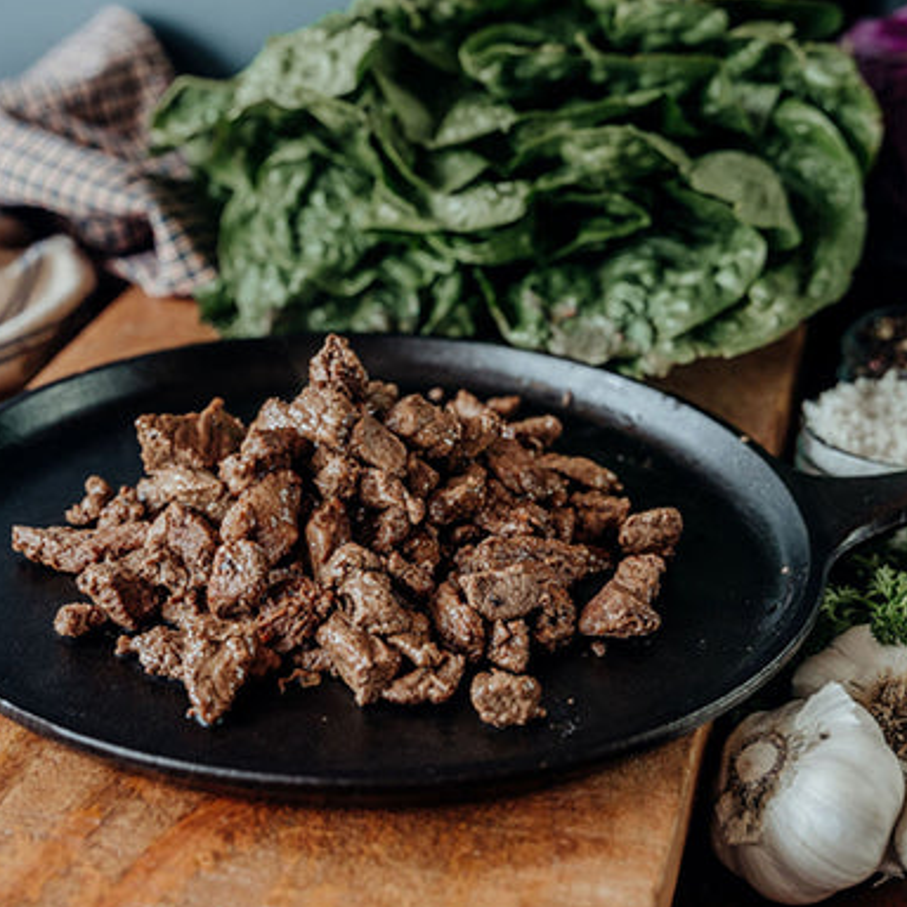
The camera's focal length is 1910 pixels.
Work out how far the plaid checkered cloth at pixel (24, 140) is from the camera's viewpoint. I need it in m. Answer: 0.790 metres
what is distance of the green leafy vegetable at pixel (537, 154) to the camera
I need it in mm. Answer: 674 millimetres
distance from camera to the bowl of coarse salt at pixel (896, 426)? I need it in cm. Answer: 64.1 centimetres
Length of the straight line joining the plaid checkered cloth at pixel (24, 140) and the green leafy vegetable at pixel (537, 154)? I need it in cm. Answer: 23.3 centimetres
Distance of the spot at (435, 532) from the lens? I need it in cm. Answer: 56.4 centimetres
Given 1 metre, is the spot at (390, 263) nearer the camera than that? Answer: Yes
